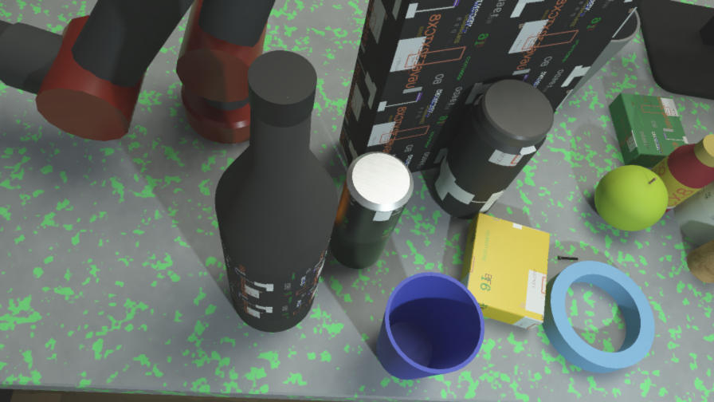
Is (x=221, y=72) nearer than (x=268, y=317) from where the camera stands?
No

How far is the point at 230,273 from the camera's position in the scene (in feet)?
1.278

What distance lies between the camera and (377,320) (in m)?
0.501

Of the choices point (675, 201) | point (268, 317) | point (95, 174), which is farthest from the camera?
point (675, 201)

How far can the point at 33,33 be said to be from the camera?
44.0 centimetres

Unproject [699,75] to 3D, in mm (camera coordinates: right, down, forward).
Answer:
(448, -164, 706)

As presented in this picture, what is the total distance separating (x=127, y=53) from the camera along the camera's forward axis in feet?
1.342

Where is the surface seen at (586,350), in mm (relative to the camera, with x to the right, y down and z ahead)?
(210, 136, 493)

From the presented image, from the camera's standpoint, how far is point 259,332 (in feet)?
1.576

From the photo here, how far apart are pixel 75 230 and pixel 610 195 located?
52.3cm

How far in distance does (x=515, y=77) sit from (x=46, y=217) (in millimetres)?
444

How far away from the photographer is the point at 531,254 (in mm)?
525

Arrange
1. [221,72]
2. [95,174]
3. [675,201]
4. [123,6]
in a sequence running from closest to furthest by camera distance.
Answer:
1. [123,6]
2. [221,72]
3. [95,174]
4. [675,201]

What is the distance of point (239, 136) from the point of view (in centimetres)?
55.3

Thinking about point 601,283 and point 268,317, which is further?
point 601,283

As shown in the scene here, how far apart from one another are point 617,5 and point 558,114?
0.773 feet

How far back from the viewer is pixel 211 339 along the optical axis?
471 millimetres

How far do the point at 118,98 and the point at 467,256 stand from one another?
344mm

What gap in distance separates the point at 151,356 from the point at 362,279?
19.7 cm

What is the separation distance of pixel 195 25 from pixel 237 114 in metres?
0.101

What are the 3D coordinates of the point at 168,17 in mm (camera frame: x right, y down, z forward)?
(-136, -133, 391)

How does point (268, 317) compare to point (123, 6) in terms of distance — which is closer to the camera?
point (123, 6)

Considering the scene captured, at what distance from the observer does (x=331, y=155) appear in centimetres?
57.7
